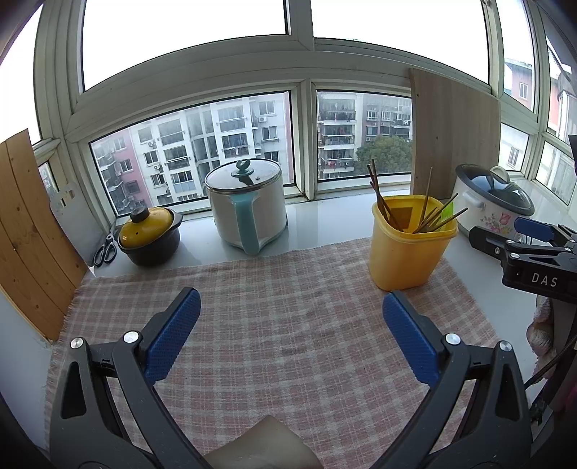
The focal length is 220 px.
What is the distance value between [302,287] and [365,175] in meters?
0.480

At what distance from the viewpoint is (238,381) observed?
25.7 centimetres

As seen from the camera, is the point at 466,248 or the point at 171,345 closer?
the point at 171,345

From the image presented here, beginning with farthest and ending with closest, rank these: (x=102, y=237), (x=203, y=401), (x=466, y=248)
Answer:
(x=102, y=237)
(x=466, y=248)
(x=203, y=401)

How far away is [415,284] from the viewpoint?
14.08 inches

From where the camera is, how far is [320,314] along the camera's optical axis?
347 millimetres

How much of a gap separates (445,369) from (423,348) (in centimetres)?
1.8

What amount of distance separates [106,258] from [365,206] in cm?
76.6

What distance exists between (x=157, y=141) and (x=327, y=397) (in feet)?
2.283

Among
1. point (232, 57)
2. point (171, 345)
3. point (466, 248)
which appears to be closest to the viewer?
point (171, 345)

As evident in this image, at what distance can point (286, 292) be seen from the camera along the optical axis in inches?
15.29

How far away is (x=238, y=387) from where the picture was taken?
0.819 ft

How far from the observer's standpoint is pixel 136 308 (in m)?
0.353

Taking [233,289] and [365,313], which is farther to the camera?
[233,289]

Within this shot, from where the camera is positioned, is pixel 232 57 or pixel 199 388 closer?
pixel 199 388

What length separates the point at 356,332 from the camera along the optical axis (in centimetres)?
31.2

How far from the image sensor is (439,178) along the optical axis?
581 mm

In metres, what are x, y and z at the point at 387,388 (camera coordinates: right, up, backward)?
(0.138, -0.225, -0.228)

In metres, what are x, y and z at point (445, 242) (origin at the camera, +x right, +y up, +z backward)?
(0.247, -0.024, -0.288)

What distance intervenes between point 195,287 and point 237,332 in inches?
5.39

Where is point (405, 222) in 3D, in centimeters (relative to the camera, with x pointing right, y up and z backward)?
(22.8, 1.1, -39.2)

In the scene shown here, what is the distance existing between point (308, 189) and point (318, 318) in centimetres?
39.1

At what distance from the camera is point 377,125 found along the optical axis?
0.603 metres
